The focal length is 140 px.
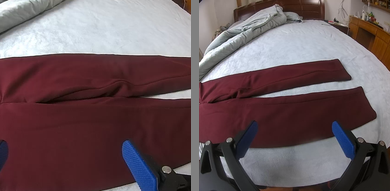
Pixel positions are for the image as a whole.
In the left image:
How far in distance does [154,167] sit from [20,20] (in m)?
0.745

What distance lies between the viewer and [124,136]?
247 mm

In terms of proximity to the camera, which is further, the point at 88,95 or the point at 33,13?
the point at 33,13

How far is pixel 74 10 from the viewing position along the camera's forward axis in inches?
26.52

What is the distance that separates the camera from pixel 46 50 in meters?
0.431

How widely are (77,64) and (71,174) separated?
272 millimetres

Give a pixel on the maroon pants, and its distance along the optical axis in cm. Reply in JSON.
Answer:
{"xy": [77, 127], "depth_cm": 24.7}

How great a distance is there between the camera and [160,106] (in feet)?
0.970

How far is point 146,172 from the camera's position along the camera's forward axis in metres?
0.076

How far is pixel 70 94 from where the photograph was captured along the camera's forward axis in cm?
28.2

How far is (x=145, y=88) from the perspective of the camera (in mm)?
323

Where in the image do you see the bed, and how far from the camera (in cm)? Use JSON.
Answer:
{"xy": [111, 29], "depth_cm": 53.8}

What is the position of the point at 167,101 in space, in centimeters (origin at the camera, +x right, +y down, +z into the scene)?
(17.3, 1.2, 30.6)

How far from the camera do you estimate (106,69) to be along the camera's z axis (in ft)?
1.203

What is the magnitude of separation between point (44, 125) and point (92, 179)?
0.413ft

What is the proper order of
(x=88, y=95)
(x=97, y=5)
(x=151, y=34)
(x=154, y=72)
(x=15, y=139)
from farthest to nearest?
(x=97, y=5) > (x=151, y=34) > (x=154, y=72) > (x=88, y=95) > (x=15, y=139)

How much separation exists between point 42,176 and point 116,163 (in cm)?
12.0

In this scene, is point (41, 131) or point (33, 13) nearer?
point (41, 131)

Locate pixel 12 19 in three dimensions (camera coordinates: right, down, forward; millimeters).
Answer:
(-365, -367, 512)
